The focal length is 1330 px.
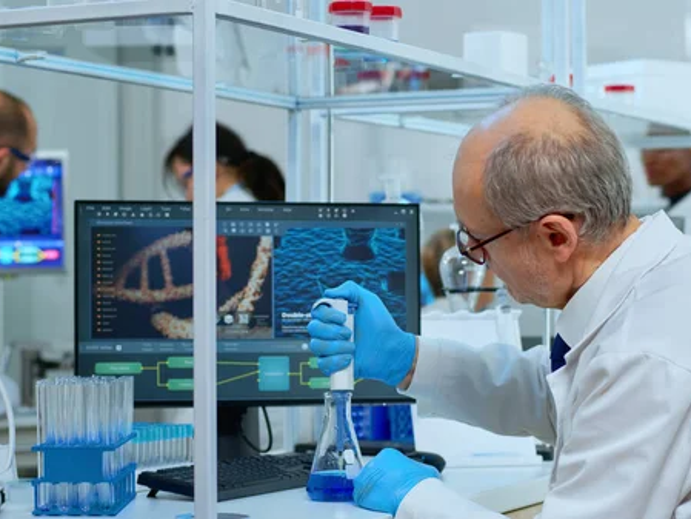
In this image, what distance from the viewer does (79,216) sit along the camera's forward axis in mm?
2259

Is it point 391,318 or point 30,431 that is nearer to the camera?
point 391,318

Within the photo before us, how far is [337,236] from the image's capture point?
2375 mm

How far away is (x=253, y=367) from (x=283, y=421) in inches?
20.2

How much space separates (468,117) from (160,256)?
2.79 feet

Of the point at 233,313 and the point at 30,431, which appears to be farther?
the point at 30,431

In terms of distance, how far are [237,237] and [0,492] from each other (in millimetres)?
649

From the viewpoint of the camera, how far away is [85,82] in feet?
20.2

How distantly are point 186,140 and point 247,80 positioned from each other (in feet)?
7.96

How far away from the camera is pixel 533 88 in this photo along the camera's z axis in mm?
1762

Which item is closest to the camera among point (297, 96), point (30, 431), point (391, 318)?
point (391, 318)

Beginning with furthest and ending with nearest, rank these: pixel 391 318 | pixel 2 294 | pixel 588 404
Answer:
pixel 2 294
pixel 391 318
pixel 588 404

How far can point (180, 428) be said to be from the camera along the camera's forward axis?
7.61 feet

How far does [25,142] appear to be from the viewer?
13.0ft

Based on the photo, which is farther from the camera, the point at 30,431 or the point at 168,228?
the point at 30,431

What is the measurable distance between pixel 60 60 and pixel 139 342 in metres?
0.51

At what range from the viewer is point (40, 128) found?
6028mm

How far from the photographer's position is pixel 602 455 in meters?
1.53

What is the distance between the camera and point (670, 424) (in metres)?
1.51

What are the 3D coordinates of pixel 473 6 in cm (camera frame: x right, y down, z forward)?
(28, -55, 289)

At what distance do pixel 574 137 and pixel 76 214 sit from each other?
0.95 metres

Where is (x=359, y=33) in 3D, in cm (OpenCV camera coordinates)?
(2, -34, 200)

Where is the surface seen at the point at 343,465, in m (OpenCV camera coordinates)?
(0.00, 0.31, 2.02)
